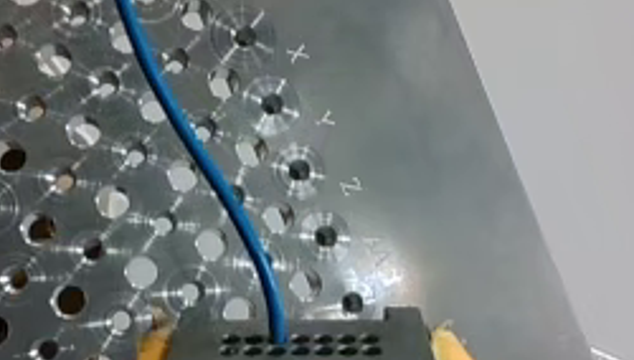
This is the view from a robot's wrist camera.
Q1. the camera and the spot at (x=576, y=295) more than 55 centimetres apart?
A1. No.

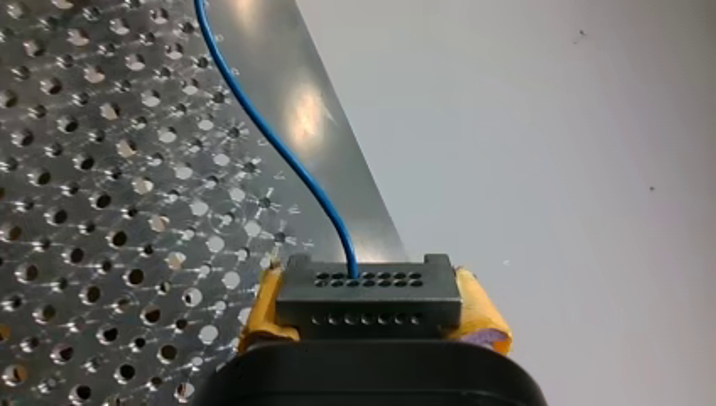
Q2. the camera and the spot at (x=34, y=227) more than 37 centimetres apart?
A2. No.

